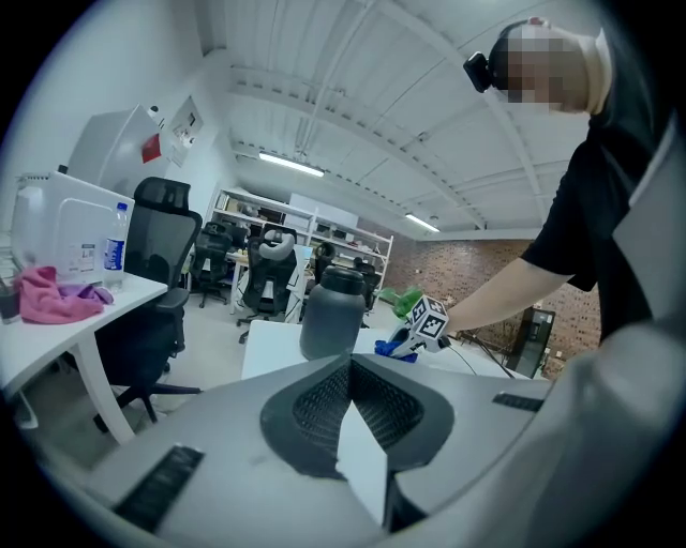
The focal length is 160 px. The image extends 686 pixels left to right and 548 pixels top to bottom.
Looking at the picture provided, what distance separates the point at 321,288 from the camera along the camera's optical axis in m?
0.35

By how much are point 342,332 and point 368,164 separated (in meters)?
3.22

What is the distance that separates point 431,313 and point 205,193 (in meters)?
3.28

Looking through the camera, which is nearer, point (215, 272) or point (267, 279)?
point (267, 279)

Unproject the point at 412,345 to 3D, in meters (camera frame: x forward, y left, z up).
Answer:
(0.379, -0.173, -0.188)

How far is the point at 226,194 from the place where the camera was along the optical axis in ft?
8.31

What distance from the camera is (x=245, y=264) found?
6.335 ft

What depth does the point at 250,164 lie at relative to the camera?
294.6 centimetres

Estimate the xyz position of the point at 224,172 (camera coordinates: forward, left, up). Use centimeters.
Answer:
(242.3, 234.7, 194.6)

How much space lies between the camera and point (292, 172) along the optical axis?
10.759ft

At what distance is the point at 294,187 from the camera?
135.20 inches

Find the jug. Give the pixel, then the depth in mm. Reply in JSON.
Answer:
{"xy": [332, 314], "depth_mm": 328}

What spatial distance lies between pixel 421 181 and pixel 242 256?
11.289 ft

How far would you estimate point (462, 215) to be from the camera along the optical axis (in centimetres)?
343.4

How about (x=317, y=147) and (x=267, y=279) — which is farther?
(x=317, y=147)

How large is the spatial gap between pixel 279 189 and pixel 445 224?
4.73 m

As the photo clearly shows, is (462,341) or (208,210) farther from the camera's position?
(462,341)

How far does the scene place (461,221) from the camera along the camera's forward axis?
3716 mm

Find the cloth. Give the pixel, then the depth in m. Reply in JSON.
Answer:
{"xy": [393, 350], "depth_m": 0.412}
